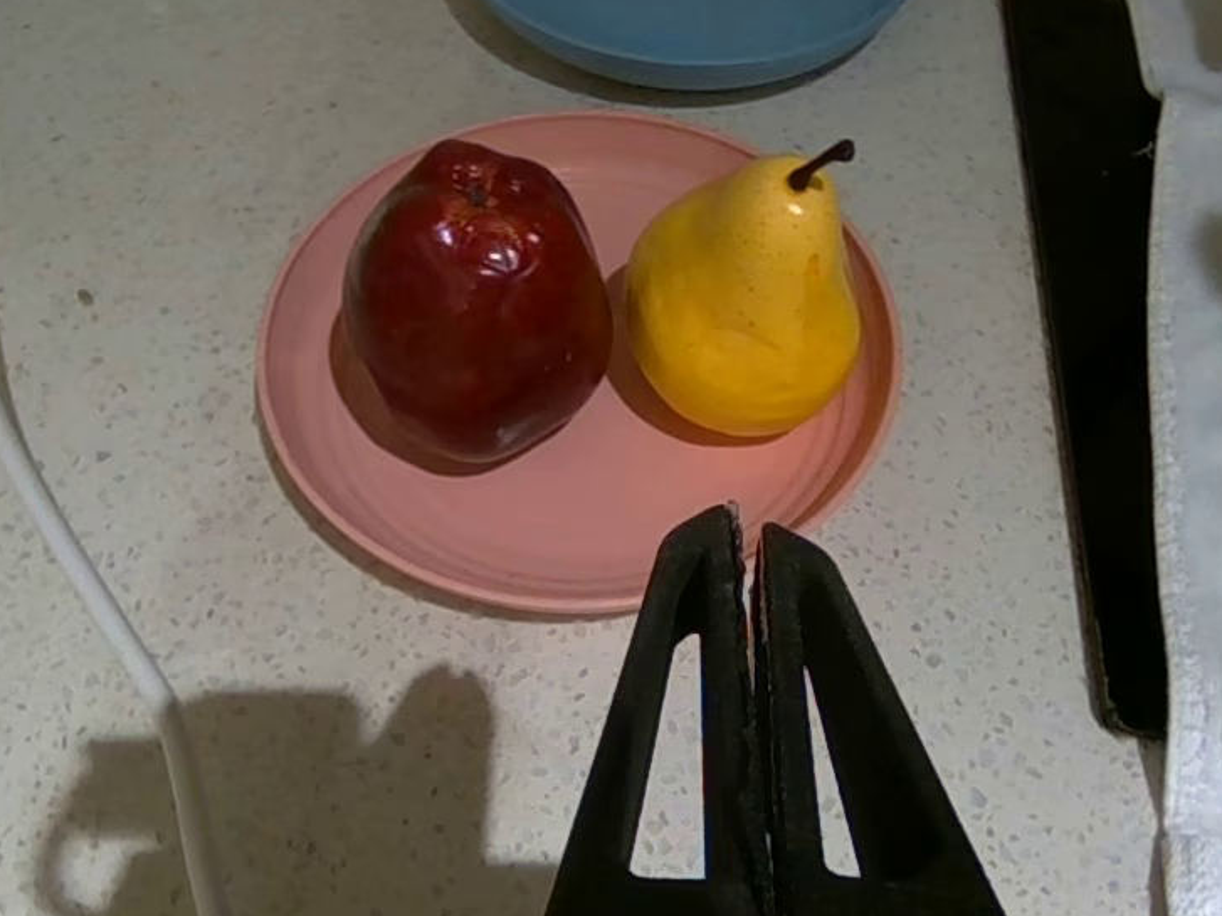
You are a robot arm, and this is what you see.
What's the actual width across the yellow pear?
6.6 cm
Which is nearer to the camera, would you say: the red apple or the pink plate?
the red apple
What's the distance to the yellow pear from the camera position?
29.3 cm
